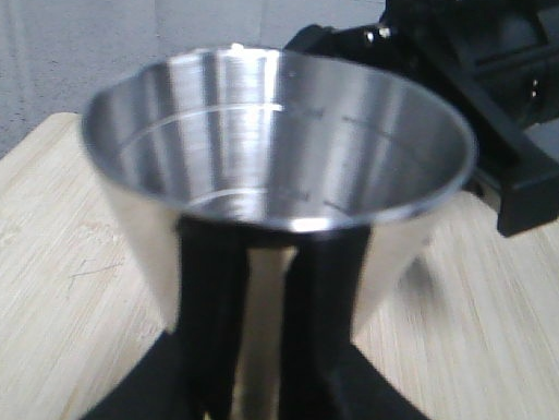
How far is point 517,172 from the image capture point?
160 millimetres

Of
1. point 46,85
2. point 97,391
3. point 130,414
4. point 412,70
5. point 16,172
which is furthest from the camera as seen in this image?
point 46,85

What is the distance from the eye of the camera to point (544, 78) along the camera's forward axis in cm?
20.4

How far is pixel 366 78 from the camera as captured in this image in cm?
8.3

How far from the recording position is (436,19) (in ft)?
0.633

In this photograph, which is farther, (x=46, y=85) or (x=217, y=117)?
(x=46, y=85)

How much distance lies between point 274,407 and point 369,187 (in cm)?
3.6

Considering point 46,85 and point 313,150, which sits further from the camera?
point 46,85

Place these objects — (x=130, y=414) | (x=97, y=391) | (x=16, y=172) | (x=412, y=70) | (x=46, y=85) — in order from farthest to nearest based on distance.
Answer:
(x=46, y=85), (x=16, y=172), (x=412, y=70), (x=97, y=391), (x=130, y=414)

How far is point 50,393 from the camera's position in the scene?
0.161m

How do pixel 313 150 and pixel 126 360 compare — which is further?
pixel 126 360

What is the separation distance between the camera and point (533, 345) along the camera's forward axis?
0.201 m

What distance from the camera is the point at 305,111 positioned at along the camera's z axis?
8.4 cm

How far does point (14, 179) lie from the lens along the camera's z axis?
246 mm

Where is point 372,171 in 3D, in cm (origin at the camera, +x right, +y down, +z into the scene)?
(1.5, -0.6, 8.5)

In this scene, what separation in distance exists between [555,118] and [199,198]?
0.186 metres

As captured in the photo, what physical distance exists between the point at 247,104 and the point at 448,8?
0.469ft

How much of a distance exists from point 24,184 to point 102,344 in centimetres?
10.4

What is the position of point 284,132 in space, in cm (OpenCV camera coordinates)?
(0.1, -1.2, 8.5)

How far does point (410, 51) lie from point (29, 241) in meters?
0.165

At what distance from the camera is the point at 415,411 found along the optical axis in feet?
0.247

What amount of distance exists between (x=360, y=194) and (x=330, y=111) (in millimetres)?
14

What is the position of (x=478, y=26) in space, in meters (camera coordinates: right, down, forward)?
(0.072, -0.067, 0.197)
